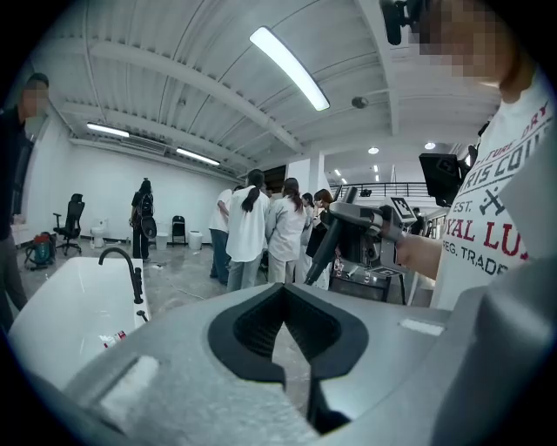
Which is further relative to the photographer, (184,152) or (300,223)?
(184,152)

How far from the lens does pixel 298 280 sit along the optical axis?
190.0 centimetres

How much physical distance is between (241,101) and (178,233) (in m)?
3.84

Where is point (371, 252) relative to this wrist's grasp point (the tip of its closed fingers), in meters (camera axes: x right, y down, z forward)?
(0.159, 0.005, 0.095)

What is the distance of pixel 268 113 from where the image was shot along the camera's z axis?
6.017 ft

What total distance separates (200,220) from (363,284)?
4.61 m

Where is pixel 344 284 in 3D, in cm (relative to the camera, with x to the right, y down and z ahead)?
(123.9, 122.1, 219.3)

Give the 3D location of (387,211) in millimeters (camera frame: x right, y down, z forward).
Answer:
(198, -16, 199)

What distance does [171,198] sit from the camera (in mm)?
3258

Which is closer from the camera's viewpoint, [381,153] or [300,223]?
[300,223]

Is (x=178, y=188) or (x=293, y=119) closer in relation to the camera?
(x=293, y=119)

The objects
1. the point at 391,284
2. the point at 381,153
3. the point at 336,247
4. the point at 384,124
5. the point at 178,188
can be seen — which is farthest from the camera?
the point at 178,188

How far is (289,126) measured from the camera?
84.02 inches

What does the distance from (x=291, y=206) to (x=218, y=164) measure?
2.94 m

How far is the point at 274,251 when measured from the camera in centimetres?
126.8

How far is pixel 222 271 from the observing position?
6.232ft

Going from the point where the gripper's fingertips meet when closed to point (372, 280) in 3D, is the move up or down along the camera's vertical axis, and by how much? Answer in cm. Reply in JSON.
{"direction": "down", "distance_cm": 81.6}

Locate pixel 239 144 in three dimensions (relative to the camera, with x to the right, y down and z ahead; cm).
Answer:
(-93.6, -182.6, 283.0)

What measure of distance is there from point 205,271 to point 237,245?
1651 millimetres

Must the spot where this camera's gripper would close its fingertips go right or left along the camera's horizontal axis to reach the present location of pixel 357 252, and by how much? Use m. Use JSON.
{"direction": "right", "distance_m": 0.143}

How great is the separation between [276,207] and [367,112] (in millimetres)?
2079

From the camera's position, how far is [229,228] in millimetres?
1214

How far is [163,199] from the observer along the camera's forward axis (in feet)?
10.07

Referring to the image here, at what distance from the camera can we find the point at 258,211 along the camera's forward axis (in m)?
1.18

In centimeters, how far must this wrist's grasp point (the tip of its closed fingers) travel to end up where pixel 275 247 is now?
118.0

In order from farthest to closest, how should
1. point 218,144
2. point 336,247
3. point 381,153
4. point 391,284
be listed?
point 218,144 > point 381,153 > point 391,284 > point 336,247

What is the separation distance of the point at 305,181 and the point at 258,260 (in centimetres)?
229.8
